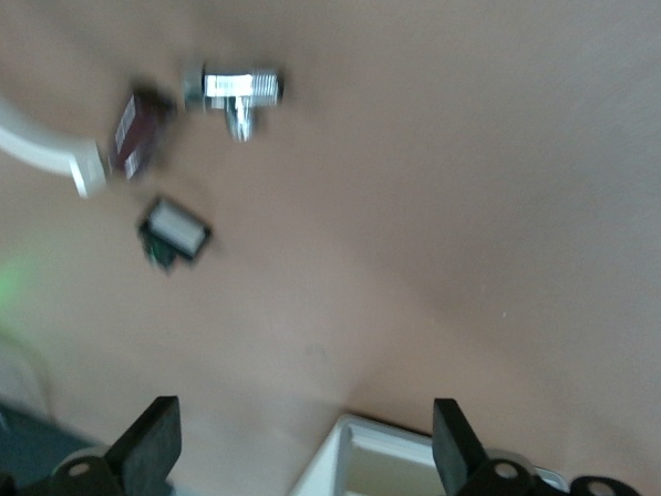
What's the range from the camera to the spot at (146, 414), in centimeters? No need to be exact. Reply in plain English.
The spot at (146, 414) is at a depth of 13 centimeters.
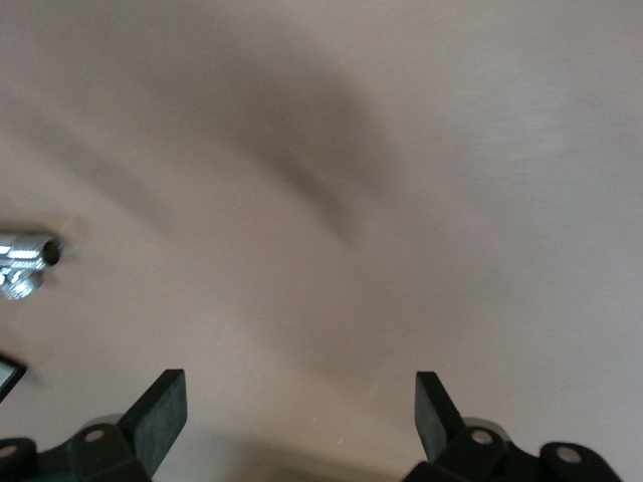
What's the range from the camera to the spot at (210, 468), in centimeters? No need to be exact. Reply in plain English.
The spot at (210, 468) is at a depth of 36 centimeters.
